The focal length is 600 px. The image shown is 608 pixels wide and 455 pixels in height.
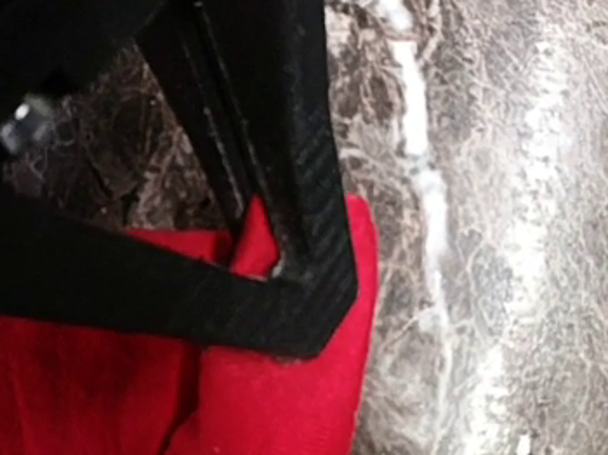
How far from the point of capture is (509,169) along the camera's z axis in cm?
11.4

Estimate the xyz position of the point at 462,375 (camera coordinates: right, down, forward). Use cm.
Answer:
(3.1, 2.8, 11.1)

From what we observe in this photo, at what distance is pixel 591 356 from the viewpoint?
11.0cm

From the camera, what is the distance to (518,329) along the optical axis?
0.111 meters

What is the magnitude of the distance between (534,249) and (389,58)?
4.8 centimetres

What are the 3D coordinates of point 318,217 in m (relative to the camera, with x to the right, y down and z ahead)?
(0.002, -0.001, 0.082)

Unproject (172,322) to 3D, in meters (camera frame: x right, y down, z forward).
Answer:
(-0.015, 0.011, 0.066)

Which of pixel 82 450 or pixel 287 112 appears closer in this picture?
pixel 287 112

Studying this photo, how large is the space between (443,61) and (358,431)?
0.075 metres

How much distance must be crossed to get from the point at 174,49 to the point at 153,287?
0.100ft

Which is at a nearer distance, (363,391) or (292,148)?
(292,148)

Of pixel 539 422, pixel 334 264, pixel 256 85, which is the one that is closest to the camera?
pixel 256 85

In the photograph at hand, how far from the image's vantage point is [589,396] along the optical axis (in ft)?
0.358

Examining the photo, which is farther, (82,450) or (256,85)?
(82,450)

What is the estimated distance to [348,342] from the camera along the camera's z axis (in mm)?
99

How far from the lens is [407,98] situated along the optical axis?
117 mm

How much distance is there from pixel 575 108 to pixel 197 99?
82 millimetres

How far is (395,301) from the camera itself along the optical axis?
0.113 m

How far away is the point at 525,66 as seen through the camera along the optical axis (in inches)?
4.59

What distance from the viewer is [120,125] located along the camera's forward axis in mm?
118

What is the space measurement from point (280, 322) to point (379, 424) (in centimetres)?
4.1

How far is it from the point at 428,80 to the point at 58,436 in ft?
0.331

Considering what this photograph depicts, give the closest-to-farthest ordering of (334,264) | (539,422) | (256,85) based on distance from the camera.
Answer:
(256,85) < (334,264) < (539,422)
